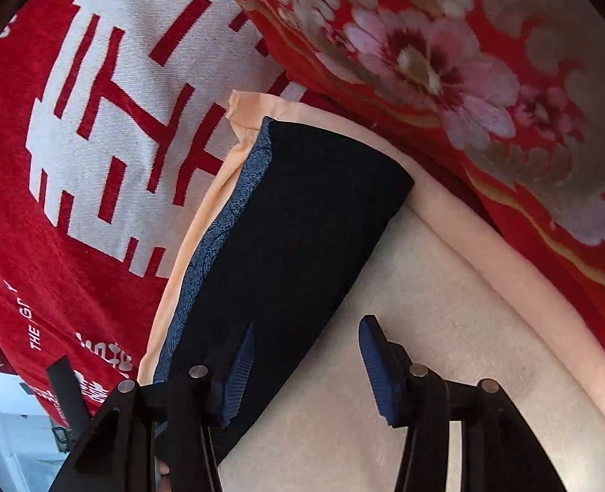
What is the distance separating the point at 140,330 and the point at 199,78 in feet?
1.21

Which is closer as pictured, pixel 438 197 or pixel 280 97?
pixel 438 197

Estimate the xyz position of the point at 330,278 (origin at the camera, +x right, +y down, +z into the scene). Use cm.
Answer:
(1.6, 1.8, 14.4)

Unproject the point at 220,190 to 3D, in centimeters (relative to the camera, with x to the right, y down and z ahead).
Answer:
(-8.7, -5.9, 25.6)

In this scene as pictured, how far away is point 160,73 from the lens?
156mm

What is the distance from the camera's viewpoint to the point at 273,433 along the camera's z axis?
6.55 inches

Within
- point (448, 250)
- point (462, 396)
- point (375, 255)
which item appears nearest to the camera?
point (462, 396)

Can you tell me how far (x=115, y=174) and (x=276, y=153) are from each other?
0.552 ft

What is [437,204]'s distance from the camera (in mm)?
117

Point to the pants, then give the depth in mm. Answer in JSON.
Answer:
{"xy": [297, 231], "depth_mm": 154}

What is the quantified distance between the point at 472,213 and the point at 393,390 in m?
0.09

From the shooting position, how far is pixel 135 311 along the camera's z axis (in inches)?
12.13

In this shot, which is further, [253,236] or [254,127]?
[254,127]

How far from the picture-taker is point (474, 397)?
0.197ft

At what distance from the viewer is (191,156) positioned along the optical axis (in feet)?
0.73

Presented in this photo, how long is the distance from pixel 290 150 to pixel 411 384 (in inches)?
6.06

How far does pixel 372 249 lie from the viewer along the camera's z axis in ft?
0.46

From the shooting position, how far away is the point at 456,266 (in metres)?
0.11

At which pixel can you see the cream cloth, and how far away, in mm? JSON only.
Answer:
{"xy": [437, 347], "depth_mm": 106}

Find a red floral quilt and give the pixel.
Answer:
(458, 66)
